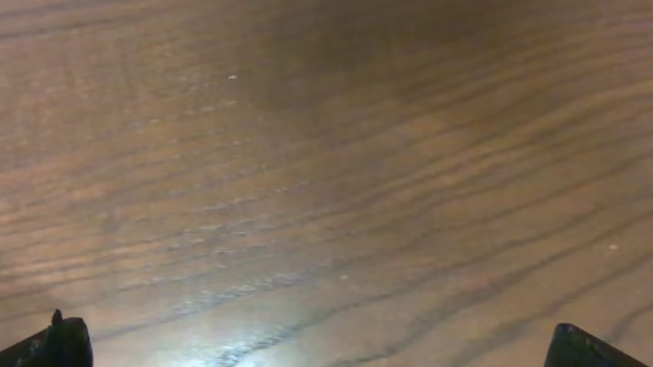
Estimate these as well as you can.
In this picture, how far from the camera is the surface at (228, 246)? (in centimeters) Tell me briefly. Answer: The scene depth at the surface at (228, 246) is 20.6cm.
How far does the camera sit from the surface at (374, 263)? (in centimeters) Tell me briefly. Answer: The scene depth at the surface at (374, 263) is 20.3cm.
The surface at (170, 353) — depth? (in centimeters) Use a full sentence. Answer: The z-distance from the camera to the surface at (170, 353) is 20.7cm.
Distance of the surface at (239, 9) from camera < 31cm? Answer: Yes.
